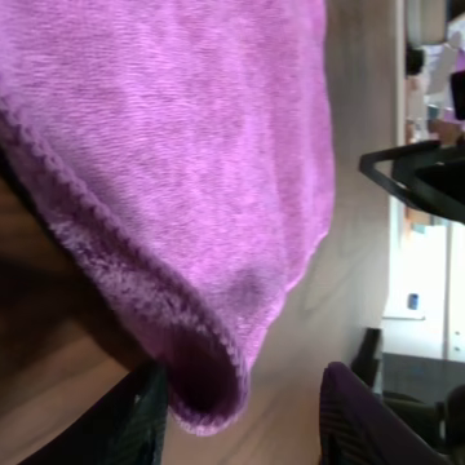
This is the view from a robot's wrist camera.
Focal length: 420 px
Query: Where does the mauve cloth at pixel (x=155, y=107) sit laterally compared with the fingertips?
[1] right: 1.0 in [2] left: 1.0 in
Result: 2
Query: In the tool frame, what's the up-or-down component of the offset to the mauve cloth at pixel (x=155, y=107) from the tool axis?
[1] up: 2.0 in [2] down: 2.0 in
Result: 1
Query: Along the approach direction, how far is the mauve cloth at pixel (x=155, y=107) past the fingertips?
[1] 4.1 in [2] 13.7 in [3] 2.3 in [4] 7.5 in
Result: 3
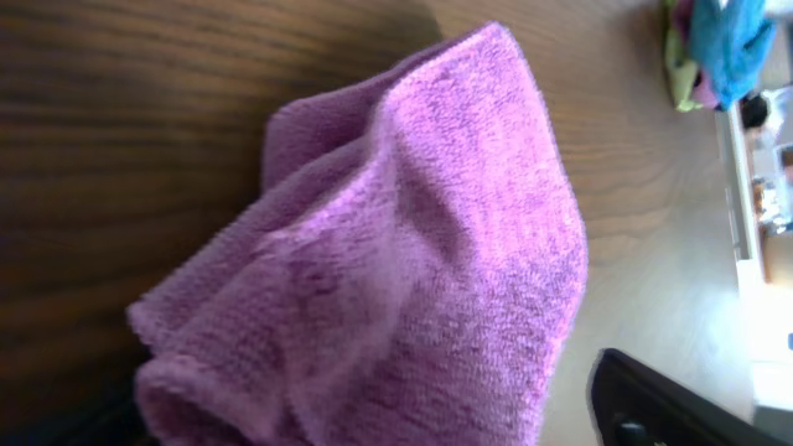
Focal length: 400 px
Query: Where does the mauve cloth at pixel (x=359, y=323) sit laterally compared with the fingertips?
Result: left: 0.3 in
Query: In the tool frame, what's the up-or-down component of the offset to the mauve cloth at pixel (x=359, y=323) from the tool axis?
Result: up: 0.4 in
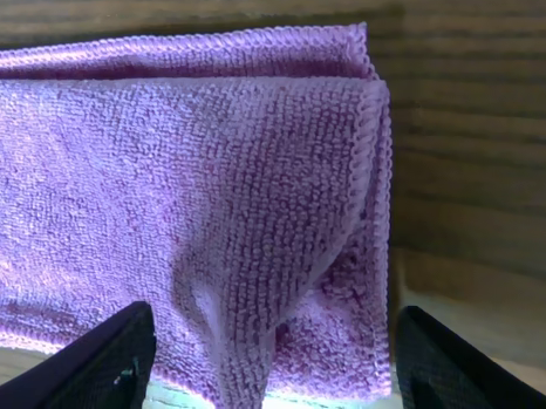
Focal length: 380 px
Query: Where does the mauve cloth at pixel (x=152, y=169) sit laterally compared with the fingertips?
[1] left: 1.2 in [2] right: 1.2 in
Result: 1
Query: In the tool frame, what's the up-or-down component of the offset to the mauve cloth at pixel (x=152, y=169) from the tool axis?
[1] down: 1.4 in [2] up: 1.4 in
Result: 2
